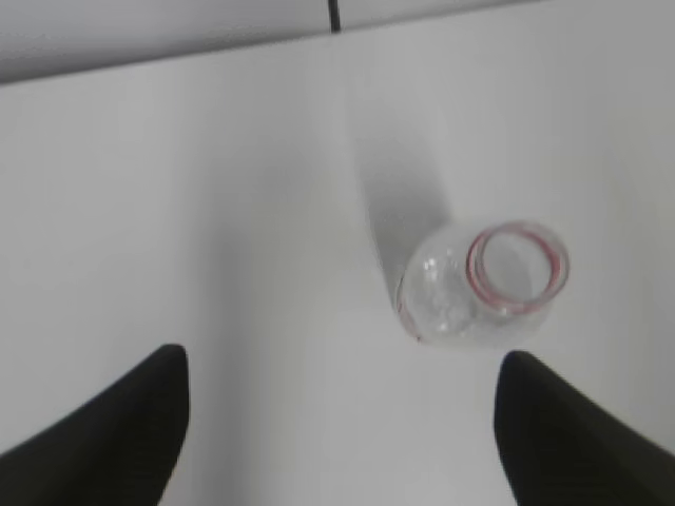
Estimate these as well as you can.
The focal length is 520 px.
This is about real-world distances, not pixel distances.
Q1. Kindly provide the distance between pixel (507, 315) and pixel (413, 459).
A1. That's roughly 4.7 inches.

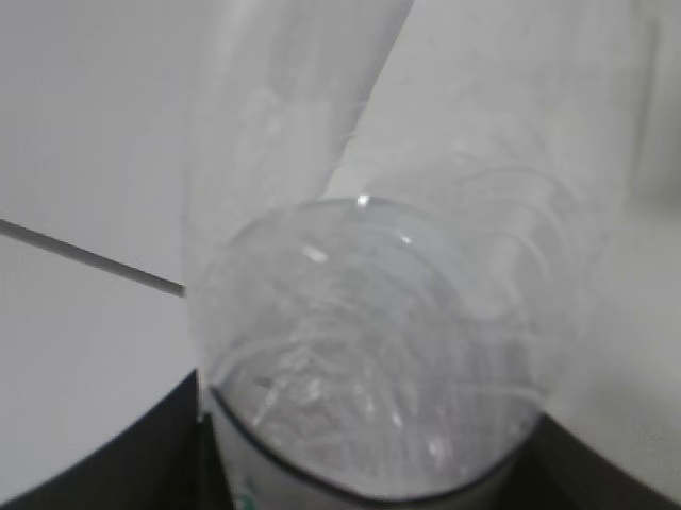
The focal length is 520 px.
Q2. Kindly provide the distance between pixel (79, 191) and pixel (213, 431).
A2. That's roughly 10.6 inches.

